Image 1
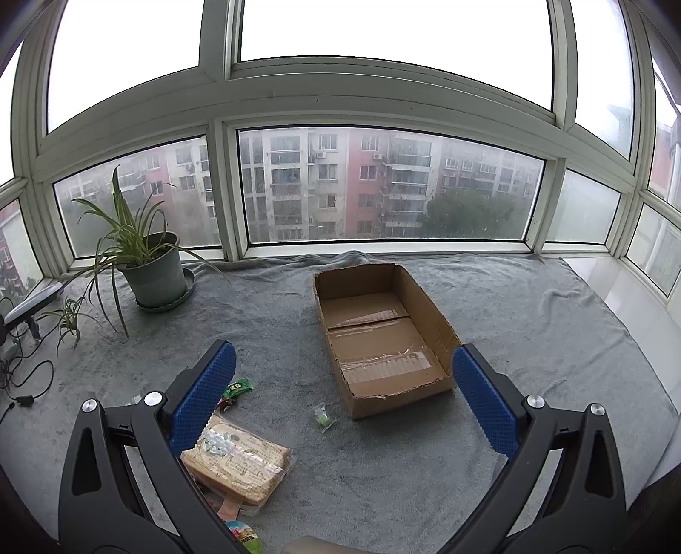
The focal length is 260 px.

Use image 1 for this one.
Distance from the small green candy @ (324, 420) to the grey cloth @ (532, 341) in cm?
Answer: 41.4 centimetres
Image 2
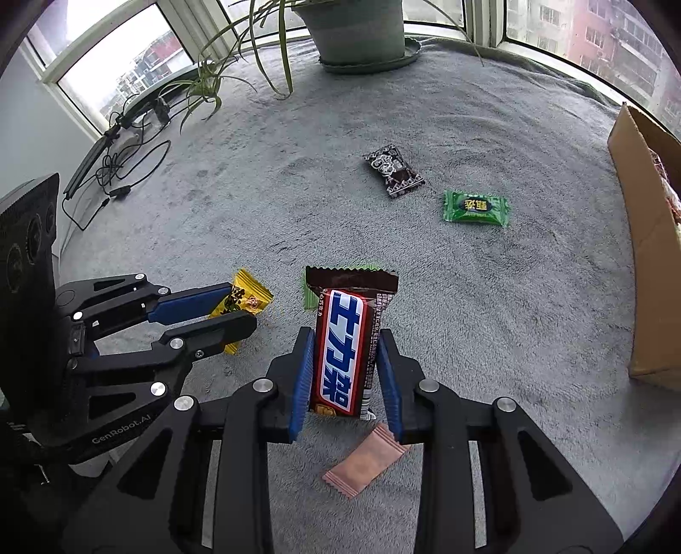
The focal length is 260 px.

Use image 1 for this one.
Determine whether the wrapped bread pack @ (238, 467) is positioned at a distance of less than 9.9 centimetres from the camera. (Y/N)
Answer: N
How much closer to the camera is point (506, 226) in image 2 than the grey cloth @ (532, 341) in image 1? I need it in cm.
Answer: 25.1 centimetres
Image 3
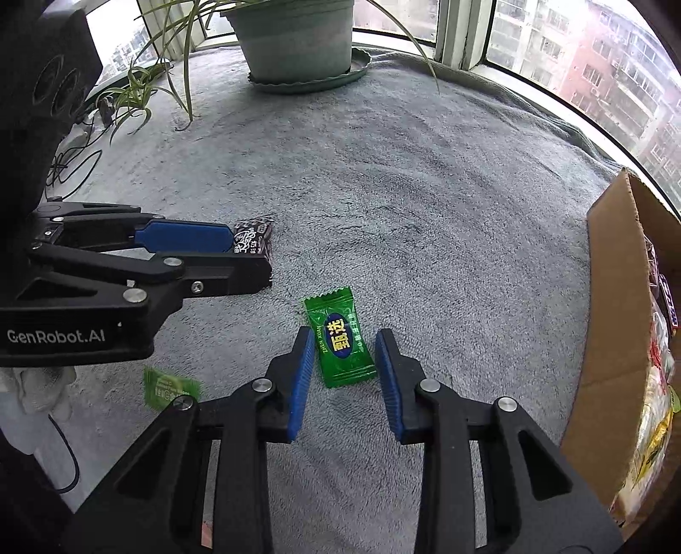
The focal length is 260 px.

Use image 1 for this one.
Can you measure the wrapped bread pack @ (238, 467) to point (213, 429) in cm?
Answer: 5.8 centimetres
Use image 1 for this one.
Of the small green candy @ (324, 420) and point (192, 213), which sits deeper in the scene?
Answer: point (192, 213)
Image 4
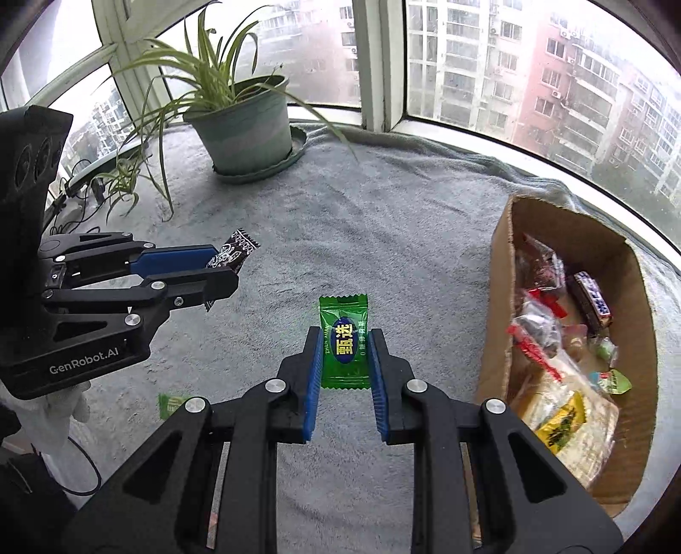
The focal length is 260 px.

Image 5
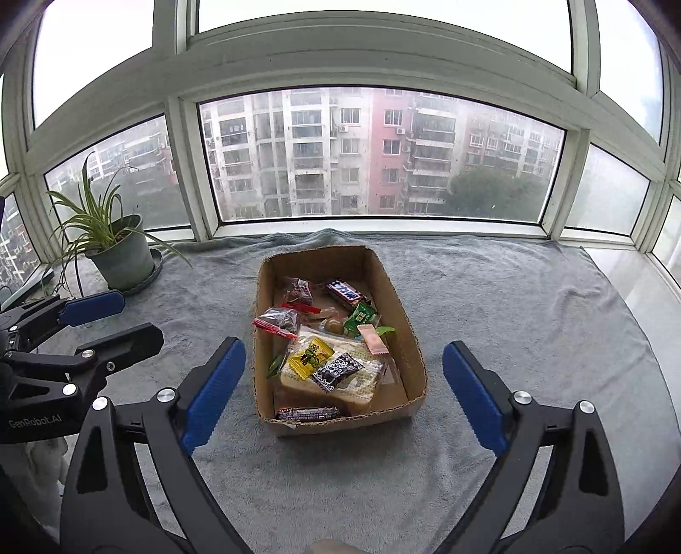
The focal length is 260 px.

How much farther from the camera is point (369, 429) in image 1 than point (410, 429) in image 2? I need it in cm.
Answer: 22.4 centimetres
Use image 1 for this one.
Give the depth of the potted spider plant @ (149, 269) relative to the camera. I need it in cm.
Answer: 38.7 centimetres
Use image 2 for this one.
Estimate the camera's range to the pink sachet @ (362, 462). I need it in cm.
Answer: 11.5 centimetres
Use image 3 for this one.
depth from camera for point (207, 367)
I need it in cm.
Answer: 12.5 centimetres
